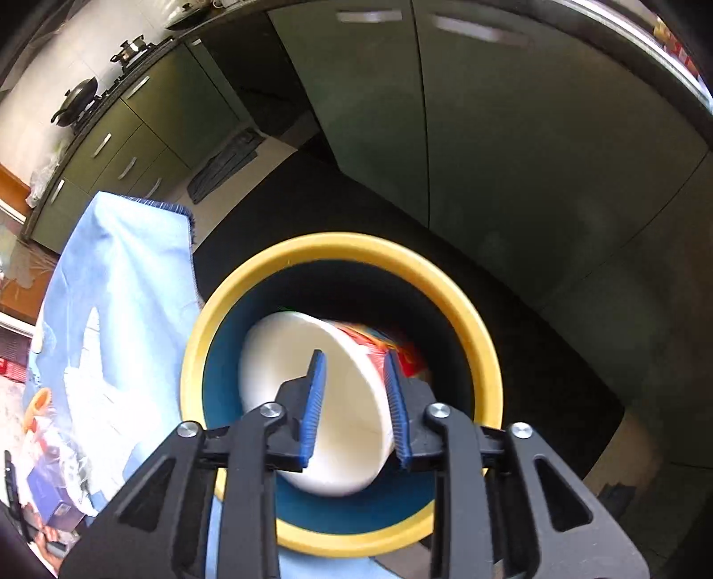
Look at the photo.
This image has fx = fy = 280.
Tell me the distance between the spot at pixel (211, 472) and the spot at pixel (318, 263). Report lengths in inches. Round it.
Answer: It's about 6 inches.
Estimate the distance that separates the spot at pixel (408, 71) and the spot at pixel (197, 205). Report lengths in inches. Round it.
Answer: Close to 50 inches.
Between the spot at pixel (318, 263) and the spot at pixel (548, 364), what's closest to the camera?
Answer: The spot at pixel (318, 263) is the nearer one.
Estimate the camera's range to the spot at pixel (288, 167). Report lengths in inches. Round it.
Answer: It's roughly 44 inches from the lens.
